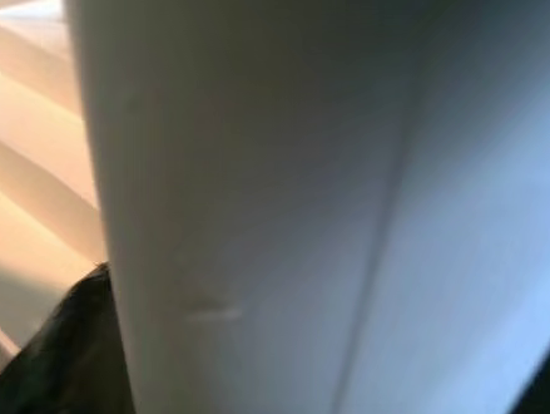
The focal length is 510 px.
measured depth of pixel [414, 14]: 41 mm.
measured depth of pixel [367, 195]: 48 mm.
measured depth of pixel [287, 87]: 43 mm.
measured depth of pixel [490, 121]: 46 mm.
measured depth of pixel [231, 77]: 44 mm.
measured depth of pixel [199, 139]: 47 mm.
